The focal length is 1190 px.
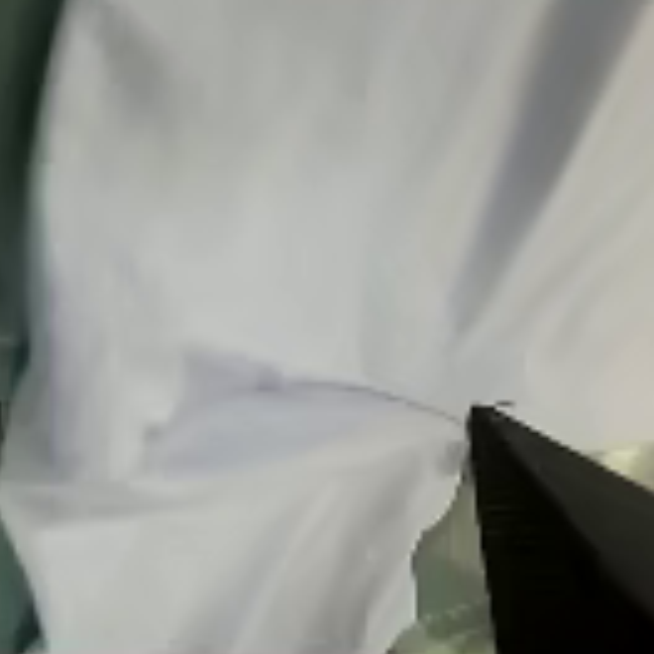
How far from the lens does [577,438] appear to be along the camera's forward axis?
507 millimetres

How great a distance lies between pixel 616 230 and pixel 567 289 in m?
0.03

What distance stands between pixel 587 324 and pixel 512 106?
0.512 feet

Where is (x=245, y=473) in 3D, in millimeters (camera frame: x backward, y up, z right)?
(-294, -36, -20)

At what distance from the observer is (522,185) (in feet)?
1.06

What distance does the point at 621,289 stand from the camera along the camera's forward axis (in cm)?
44.3

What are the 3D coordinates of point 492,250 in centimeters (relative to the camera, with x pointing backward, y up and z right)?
(-33.2, 2.1, 4.6)

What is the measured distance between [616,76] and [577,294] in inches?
3.77

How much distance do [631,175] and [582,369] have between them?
0.320 feet

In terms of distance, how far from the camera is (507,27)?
27.0 cm

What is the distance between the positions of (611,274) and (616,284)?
0.040 ft

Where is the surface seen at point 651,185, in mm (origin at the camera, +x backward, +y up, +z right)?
(-403, 47, 108)

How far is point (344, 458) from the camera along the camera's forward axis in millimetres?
335

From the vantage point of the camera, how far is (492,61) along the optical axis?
273mm

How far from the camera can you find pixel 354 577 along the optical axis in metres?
0.39

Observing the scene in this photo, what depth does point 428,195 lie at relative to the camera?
286 mm

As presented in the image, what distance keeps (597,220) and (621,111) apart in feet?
0.14

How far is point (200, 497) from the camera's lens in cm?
28.4
